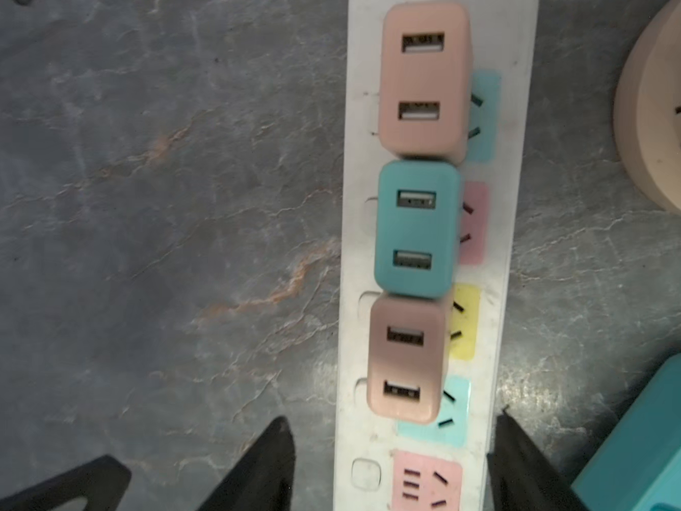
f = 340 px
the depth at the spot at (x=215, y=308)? The distance from the camera to the spot at (x=215, y=308) is 9.1 in.
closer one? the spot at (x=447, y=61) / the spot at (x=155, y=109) Of the spot at (x=447, y=61) and the spot at (x=155, y=109), nearest the camera position is the spot at (x=447, y=61).
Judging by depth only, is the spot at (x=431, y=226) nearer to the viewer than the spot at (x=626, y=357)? Yes
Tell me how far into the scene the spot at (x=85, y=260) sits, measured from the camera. Measured from the camera, the spot at (x=85, y=260) is 10.2 in away.
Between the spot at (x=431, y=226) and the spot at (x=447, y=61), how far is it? The vector from the spot at (x=447, y=61) to the spot at (x=431, y=226) has a length of 1.8 in.
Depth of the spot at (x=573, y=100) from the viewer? From the lens, the spot at (x=573, y=100) is about 5.8 in away.
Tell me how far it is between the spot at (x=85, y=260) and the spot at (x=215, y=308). Going straight from the spot at (x=85, y=260) to the spot at (x=215, y=308) covers 4.0 in.
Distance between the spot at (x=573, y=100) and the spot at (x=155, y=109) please Measured in 3D, the distance from the spot at (x=573, y=100) to the spot at (x=155, y=109) is 9.1 in.
